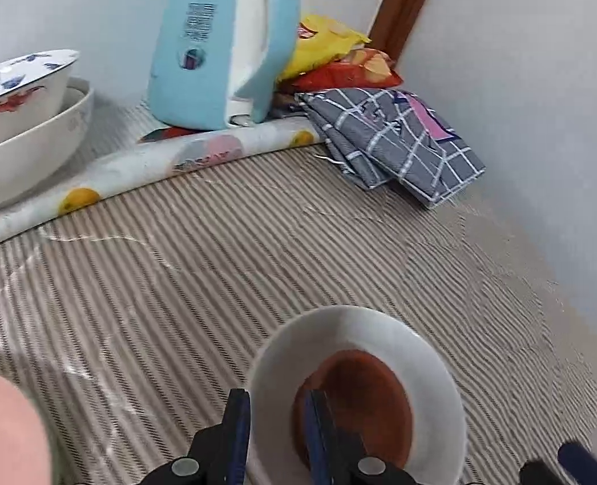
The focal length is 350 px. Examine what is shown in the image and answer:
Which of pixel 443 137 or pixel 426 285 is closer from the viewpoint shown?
pixel 426 285

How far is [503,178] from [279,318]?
22.06 inches

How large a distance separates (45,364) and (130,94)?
361 millimetres

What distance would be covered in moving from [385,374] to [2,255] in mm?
281

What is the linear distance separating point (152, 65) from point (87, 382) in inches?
13.02

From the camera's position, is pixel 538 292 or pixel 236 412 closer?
pixel 236 412

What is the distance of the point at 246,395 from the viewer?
10.8 centimetres

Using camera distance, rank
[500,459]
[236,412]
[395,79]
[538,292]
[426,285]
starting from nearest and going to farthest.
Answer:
[236,412], [500,459], [426,285], [538,292], [395,79]

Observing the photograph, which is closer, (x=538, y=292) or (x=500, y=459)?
(x=500, y=459)

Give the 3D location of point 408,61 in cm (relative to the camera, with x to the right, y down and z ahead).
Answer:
(23.1, -39.0, 64.6)

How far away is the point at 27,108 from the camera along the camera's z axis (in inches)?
7.17

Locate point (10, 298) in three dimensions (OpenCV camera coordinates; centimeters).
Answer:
(-19.6, 2.7, 17.8)

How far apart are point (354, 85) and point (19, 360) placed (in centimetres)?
48.2

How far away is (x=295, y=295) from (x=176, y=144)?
17.5cm

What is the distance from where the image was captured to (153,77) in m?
0.337

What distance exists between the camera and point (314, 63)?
449 millimetres

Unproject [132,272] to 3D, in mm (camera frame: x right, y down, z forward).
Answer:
(-115, 18, 225)

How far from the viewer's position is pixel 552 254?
1.768ft

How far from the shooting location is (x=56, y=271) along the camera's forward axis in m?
0.205

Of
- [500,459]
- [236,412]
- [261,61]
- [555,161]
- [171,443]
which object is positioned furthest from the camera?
[555,161]

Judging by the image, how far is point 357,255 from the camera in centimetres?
30.6

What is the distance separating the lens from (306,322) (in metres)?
0.172

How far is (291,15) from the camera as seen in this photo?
0.261m
